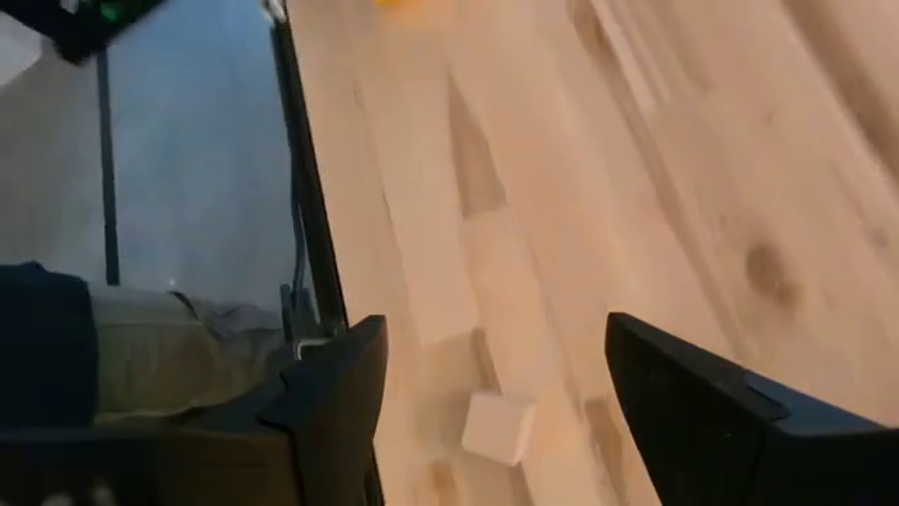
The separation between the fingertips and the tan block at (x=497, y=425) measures 17.9 centimeters.
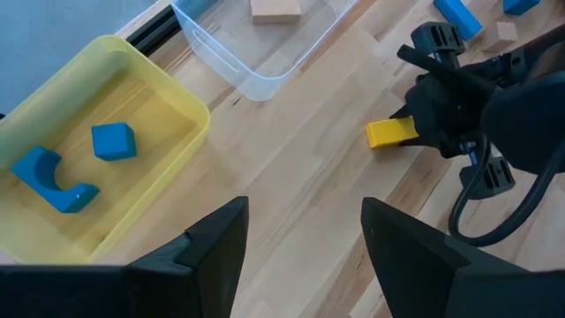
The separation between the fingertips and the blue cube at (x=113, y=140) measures 23.7 centimeters.
